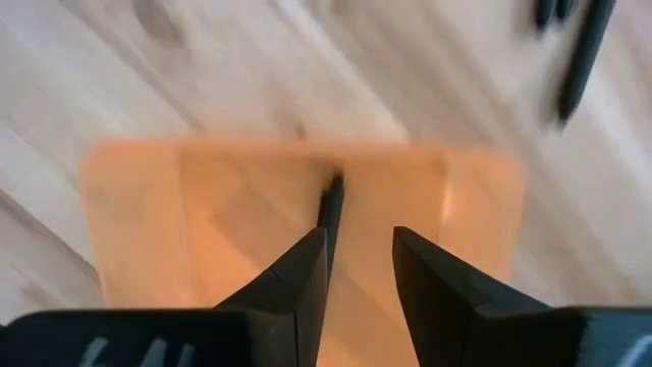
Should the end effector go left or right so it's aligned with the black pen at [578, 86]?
right
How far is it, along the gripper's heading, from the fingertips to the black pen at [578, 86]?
9.3 centimetres
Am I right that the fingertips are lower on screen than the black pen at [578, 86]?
yes
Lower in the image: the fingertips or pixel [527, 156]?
the fingertips
